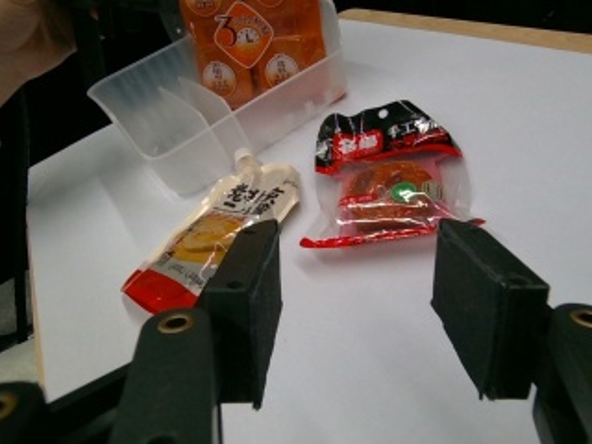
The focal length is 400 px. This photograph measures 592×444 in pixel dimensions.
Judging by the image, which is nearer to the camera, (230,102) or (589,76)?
(589,76)

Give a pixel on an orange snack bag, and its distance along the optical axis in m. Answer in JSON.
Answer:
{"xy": [252, 43], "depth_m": 0.410}

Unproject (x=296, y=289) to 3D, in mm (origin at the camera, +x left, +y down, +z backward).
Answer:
(-1, 44, -261)

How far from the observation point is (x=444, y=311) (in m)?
0.094

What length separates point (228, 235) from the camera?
29.6 cm

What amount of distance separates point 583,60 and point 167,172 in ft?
1.267

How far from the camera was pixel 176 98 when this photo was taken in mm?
404

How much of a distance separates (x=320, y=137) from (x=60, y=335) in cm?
25.3

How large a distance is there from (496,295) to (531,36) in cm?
48.0

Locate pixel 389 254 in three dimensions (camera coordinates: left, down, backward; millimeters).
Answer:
(-61, 21, -257)

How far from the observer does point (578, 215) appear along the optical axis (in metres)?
0.229

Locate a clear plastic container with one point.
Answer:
[163, 111]

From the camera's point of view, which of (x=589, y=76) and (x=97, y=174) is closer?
(x=589, y=76)

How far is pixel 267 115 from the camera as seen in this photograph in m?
0.383

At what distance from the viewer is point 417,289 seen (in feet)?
0.756

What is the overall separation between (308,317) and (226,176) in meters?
0.197

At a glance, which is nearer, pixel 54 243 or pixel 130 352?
pixel 130 352

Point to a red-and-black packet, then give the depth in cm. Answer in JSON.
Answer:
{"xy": [391, 174], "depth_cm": 27.9}

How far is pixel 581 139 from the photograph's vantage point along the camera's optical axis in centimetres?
27.2

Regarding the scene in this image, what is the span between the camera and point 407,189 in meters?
0.262
